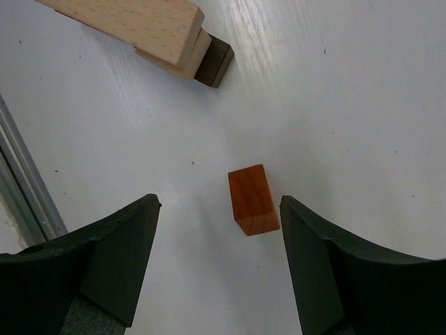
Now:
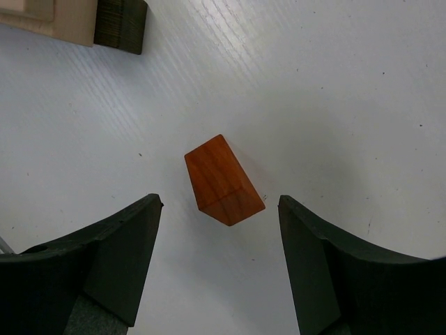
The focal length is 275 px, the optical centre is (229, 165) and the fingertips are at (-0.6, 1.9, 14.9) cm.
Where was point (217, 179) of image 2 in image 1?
[254, 199]
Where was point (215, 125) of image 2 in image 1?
[260, 156]
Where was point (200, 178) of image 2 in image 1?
[239, 194]
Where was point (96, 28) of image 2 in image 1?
[198, 68]
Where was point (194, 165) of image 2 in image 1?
[235, 182]
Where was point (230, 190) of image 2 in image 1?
[262, 210]
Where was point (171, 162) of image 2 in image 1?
[217, 176]
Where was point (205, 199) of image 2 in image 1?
[241, 213]
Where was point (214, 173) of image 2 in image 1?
[251, 193]
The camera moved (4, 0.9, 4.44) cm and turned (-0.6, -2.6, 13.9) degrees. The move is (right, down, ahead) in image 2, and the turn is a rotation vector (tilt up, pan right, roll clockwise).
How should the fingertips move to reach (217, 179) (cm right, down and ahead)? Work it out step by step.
Same point in image 1: (254, 199)
Lens distortion: small
Without the rotation = (254, 199) rotated by (0.6, 2.6, -13.9) degrees = (274, 188)
Parallax in x = 274 - 217 = 57 px
Pixels from centre = 274 - 229 = 45 px
Depth = (focal length * move right - pixels from centre * move ahead) / parallax = (275 * 4 - 45 * 4.44) / 57 = (1100 - 199.8) / 57 = 900.2 / 57 = 15.8 cm
Right of the camera = (x - centre x) * depth / focal length = (217 - 229) * 15.8 / 275 = -0.7 cm
Down from the camera = (y - centre y) * depth / focal length = (179 - 165) * 15.8 / 275 = 0.8 cm
Offset = (right, down, depth) - fingertips = (-0.7, 0.8, 15.8) - (-0.6, 1.9, 14.9) = (-0.1, -1.1, 0.9) cm
Would the fingertips close on that exact spot? maybe
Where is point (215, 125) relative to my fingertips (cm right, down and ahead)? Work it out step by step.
Same point in image 1: (260, 156)
Lens distortion: small
Without the rotation = (260, 156) rotated by (0.6, 2.6, -13.9) degrees = (269, 144)
Parallax in x = 269 - 215 = 54 px
Pixels from centre = 269 - 229 = 40 px
Depth = (focal length * move right - pixels from centre * move ahead) / parallax = (275 * 4 - 40 * 4.44) / 54 = (1100 - 177.6) / 54 = 922.4 / 54 = 17.1 cm
Right of the camera = (x - centre x) * depth / focal length = (215 - 229) * 17.1 / 275 = -0.9 cm
Down from the camera = (y - centre y) * depth / focal length = (125 - 165) * 17.1 / 275 = -2.5 cm
Offset = (right, down, depth) - fingertips = (-0.9, -2.5, 17.1) - (-0.6, 1.9, 14.9) = (-0.3, -4.4, 2.2) cm
Would the fingertips close on that exact spot? no
